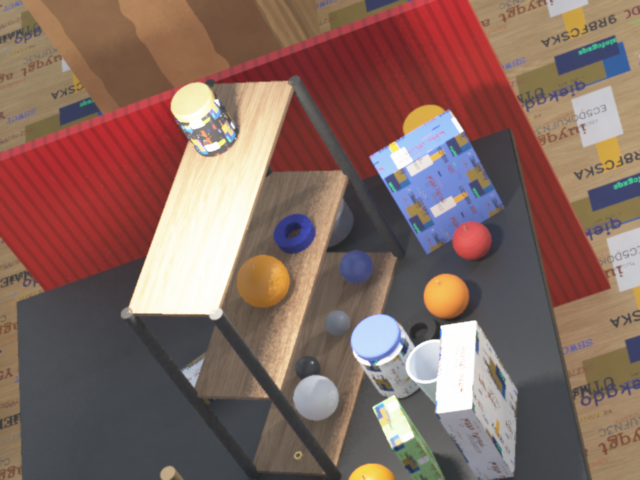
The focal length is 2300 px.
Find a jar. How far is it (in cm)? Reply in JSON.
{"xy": [204, 119], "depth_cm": 347.5}
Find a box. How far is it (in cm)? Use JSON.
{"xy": [476, 401], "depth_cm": 344.7}
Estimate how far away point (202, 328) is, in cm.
399.3
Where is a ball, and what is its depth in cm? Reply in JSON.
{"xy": [337, 323], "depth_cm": 382.4}
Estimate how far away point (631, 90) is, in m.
4.867
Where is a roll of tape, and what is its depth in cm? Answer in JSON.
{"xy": [299, 239], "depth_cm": 367.0}
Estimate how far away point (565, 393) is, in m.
3.622
